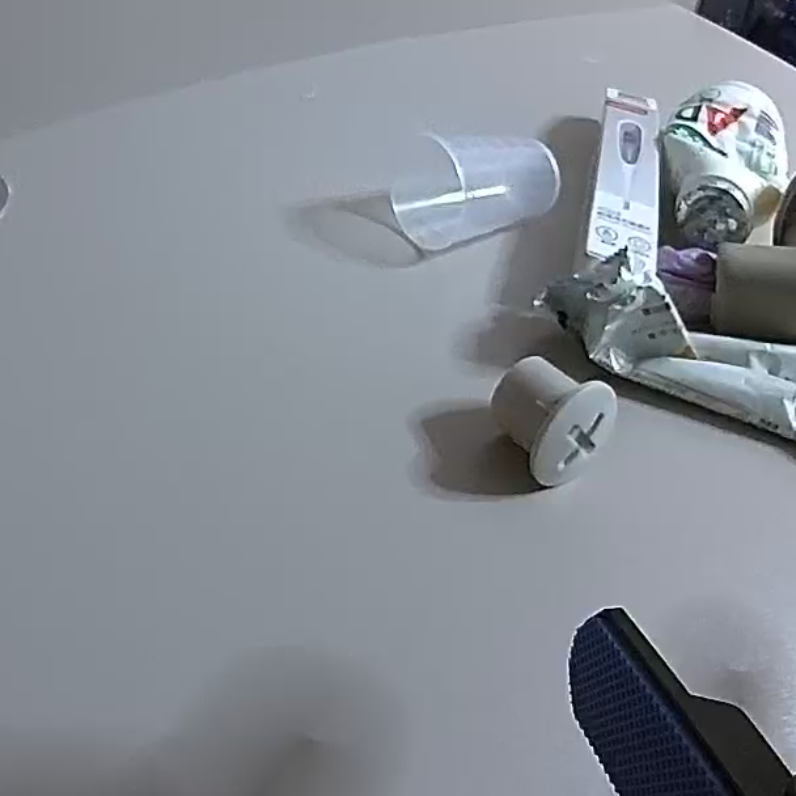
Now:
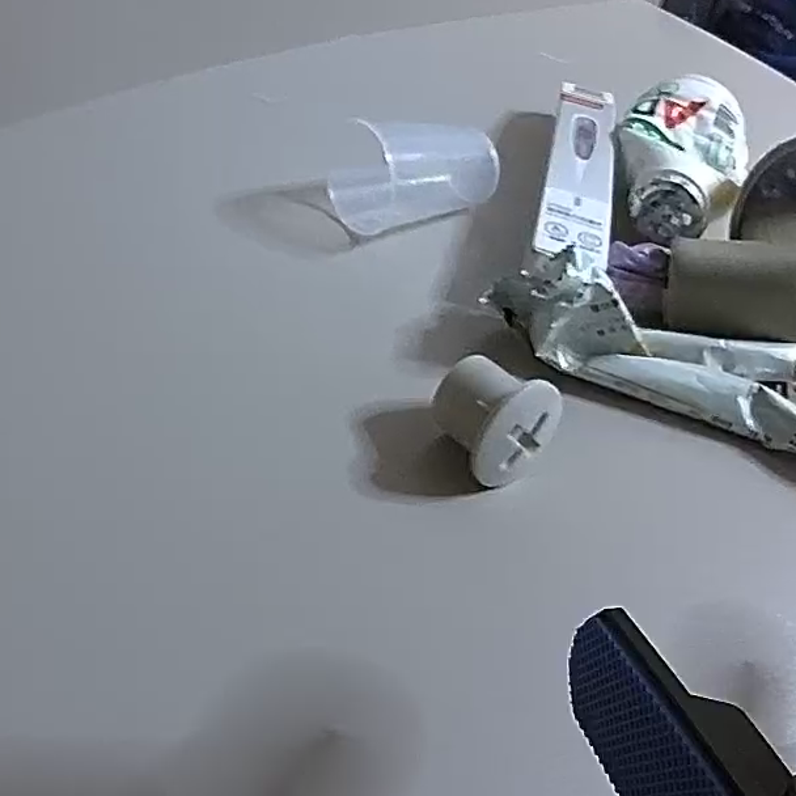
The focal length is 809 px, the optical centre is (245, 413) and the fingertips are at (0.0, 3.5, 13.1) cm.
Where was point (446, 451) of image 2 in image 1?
[505, 451]
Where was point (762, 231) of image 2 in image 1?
out of view
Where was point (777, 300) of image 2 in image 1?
out of view
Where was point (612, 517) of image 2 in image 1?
[661, 517]
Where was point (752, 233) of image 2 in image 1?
[795, 239]
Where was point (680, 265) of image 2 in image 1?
[727, 269]
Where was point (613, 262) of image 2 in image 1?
[661, 266]
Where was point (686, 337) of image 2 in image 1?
[733, 340]
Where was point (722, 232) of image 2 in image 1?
[766, 237]
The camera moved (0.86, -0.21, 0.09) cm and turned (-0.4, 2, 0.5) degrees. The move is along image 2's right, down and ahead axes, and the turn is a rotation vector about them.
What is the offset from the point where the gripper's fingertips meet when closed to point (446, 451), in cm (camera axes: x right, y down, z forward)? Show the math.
Match in image 1: (505, 451)
Lens distortion: too large to triangulate
Depth by eye ≈ 22.1 cm
Right of the camera = (x - centre x) × depth / focal length = (446 - 245) × 22.1 / 809 = 5.5 cm
Down from the camera = (y - centre y) × depth / focal length = (451 - 413) × 22.1 / 809 = 1.0 cm
From the fingertips = (right, down, depth) - fingertips = (5.5, 1.0, 22.1) - (0.0, 3.5, 13.1) = (5.5, -2.5, 9.0) cm
Between the fingers? no
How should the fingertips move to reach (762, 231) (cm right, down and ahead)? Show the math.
Match in image 1: out of view, so can't triangulate
Depth by eye ≈ 24.2 cm
Right of the camera ≈ 18.6 cm
Down from the camera ≈ -6.6 cm
From the fingertips = (right, down, depth) - fingertips = (18.6, -6.6, 24.2) - (0.0, 3.5, 13.1) = (18.6, -10.1, 11.1) cm
Between the fingers? no
